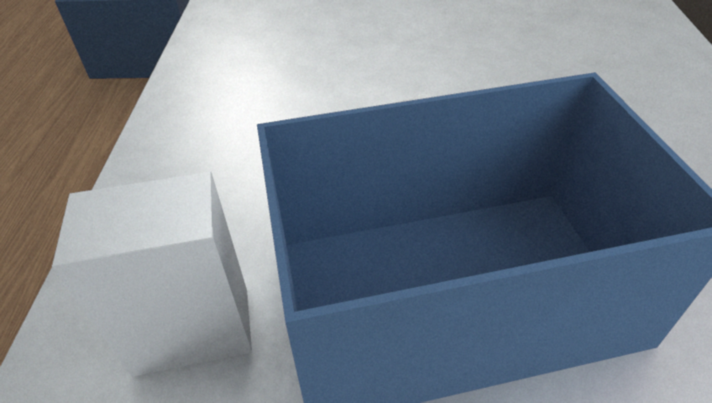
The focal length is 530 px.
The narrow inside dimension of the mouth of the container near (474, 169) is 21 centimetres.
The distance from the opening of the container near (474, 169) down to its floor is 18 centimetres.
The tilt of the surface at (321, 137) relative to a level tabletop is 90°.
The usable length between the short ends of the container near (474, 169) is 35 centimetres.
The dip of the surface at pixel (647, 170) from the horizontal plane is 90°.
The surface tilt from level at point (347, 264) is 0°.
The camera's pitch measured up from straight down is 44°.
